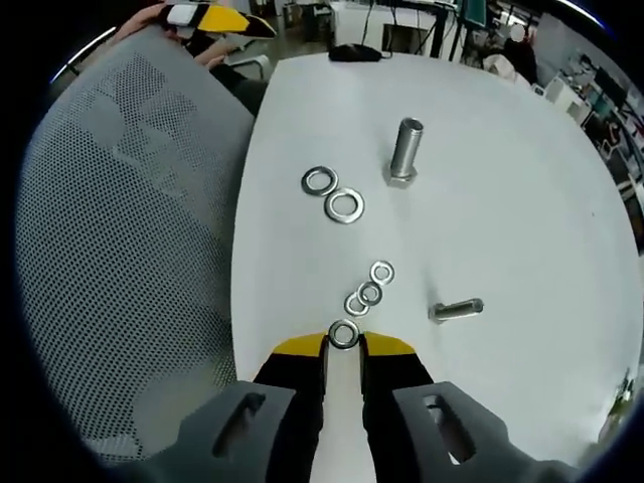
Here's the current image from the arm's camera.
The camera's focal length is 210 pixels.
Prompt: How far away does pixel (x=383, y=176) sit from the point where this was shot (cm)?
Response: It's 20.4 cm away.

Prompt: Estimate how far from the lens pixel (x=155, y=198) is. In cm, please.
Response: Looks like 13.1 cm.

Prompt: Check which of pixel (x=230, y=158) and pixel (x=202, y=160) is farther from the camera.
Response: The more distant is pixel (x=230, y=158).

